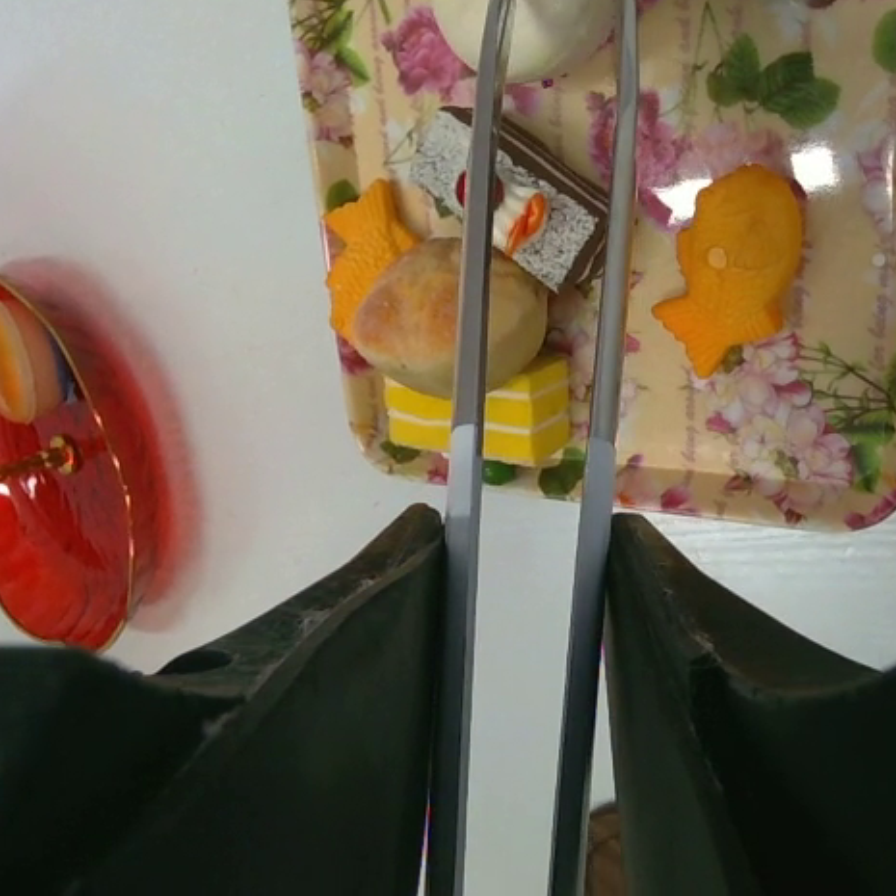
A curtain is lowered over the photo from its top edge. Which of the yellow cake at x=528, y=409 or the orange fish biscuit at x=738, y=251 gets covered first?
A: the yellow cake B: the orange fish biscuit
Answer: B: the orange fish biscuit
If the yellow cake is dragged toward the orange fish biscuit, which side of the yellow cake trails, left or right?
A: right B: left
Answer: B: left
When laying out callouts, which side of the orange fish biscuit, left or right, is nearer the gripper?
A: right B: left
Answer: B: left
